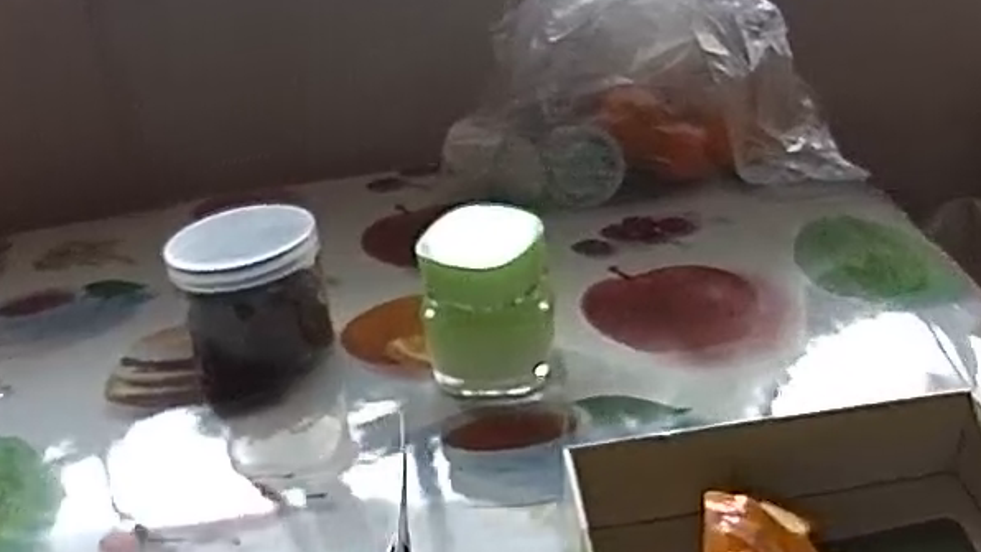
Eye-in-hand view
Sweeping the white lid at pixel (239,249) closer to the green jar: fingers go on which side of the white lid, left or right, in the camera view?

Left.

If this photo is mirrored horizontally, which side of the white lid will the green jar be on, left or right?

Left.

